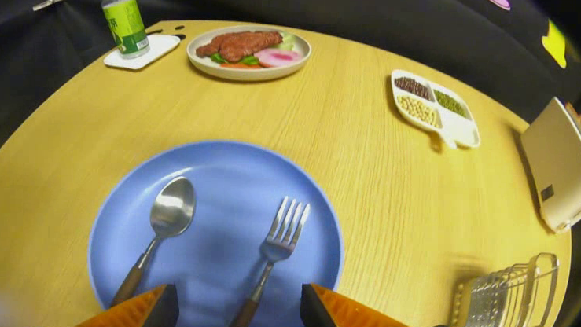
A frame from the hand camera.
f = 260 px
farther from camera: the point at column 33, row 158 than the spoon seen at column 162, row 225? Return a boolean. true
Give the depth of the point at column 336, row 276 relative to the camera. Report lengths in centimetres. That's 16.9 cm.
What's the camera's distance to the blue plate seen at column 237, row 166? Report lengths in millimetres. That's 243 mm.
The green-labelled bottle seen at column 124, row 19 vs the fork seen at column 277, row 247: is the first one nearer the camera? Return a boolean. false
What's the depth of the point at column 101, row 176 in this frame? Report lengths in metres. Close to 0.230 m.
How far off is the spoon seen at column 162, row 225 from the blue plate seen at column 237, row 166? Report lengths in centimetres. They're about 9.4 cm apart.
